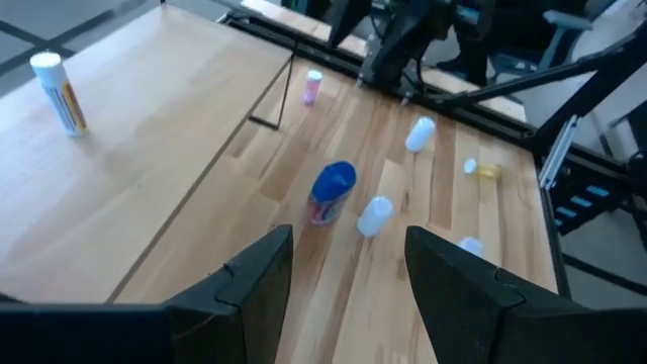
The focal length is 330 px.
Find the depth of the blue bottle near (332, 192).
Relative to the camera, the blue bottle near (332, 192) sits at a depth of 16.3 in.
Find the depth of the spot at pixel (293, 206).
Relative to the camera, the spot at pixel (293, 206) sits at a depth of 19.1 in.
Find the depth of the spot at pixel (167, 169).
Relative to the camera, the spot at pixel (167, 169) sits at a depth of 11.6 in.
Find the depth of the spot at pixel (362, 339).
Relative to the camera, the spot at pixel (362, 339) sits at a depth of 15.6 in.
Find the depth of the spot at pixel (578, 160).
Relative to the camera, the spot at pixel (578, 160) sits at a depth of 28.1 in.
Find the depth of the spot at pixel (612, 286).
Relative to the camera, the spot at pixel (612, 286) sits at a depth of 69.5 in.
